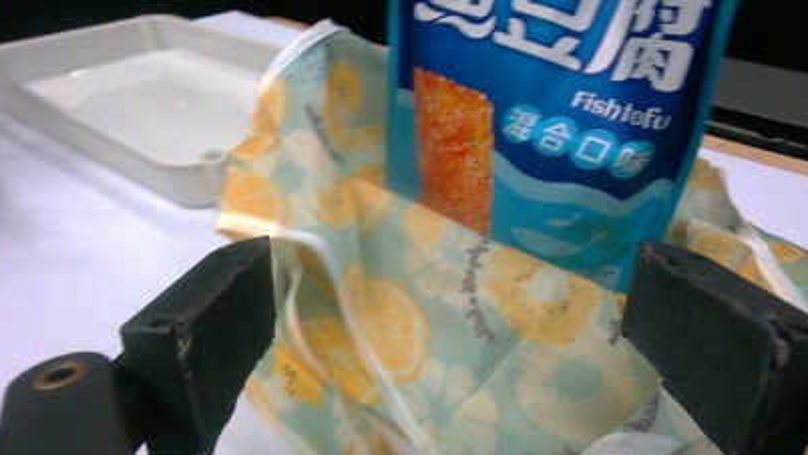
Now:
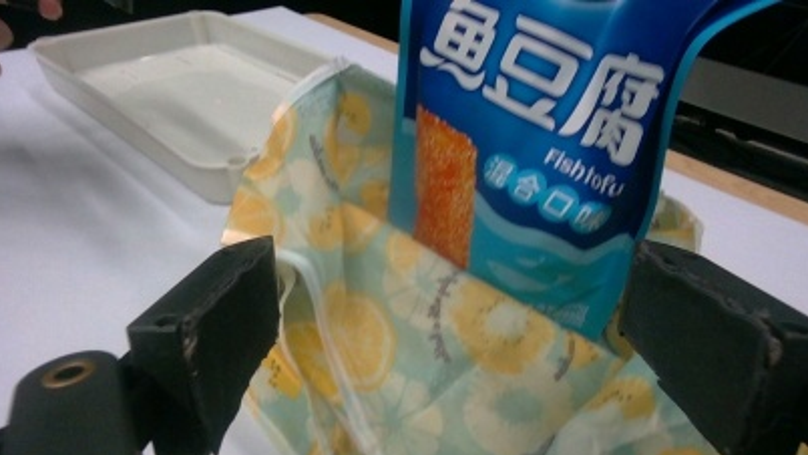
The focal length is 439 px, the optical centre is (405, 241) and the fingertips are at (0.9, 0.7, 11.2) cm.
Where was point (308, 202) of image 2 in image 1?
[313, 176]
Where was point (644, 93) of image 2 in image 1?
[691, 5]
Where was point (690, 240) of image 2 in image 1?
[717, 185]
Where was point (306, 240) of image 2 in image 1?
[316, 218]
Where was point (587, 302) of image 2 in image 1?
[619, 264]
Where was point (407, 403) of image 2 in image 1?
[451, 392]
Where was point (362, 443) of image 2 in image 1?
[414, 443]
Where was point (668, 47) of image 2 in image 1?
out of view
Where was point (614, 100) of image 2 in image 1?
[650, 25]
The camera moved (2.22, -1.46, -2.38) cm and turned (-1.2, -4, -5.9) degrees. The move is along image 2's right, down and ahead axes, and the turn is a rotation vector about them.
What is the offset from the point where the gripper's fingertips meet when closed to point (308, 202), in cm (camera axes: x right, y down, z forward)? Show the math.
Match in image 1: (313, 176)
Lens distortion: small
With the camera's turn undone = (313, 176) rotated by (1.2, 4, 5.9) degrees = (352, 160)
Parallax in x = 352 - 308 = 44 px
Pixels from centre = 352 - 405 = -53 px
Depth = (focal length * move right - pixels from centre * move ahead) / parallax = (439 * 2.22 - (-53) * (-2.38)) / 44 = (974.58 - 126.14) / 44 = 848.44 / 44 = 19.3 cm
Right of the camera = (x - centre x) * depth / focal length = (308 - 405) * 19.3 / 439 = -4.3 cm
Down from the camera = (y - centre y) * depth / focal length = (202 - 241) * 19.3 / 439 = -1.7 cm
From the fingertips = (right, down, depth) - fingertips = (-4.3, -1.7, 19.3) - (0.9, 0.7, 11.2) = (-5.2, -2.4, 8.1) cm
Is that point where the fingertips would close? no
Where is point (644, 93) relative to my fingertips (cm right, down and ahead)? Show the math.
Match in image 1: (691, 5)
Lens distortion: small
With the camera's turn undone = (691, 5) rotated by (1.2, 4, 5.9) degrees = (766, 15)
Parallax in x = 766 - 644 = 122 px
Pixels from centre = 766 - 405 = 361 px
Depth = (focal length * move right - pixels from centre * move ahead) / parallax = (439 * 2.22 - 361 * (-2.38)) / 122 = (974.58 - (-859.18)) / 122 = 1833.76 / 122 = 15.0 cm
Right of the camera = (x - centre x) * depth / focal length = (644 - 405) * 15.0 / 439 = 8.2 cm
Down from the camera = (y - centre y) * depth / focal length = (93 - 241) * 15.0 / 439 = -5.1 cm
From the fingertips = (right, down, depth) - fingertips = (8.2, -5.1, 15.0) - (0.9, 0.7, 11.2) = (7.3, -5.8, 3.8) cm
Is that point where the fingertips would close? no
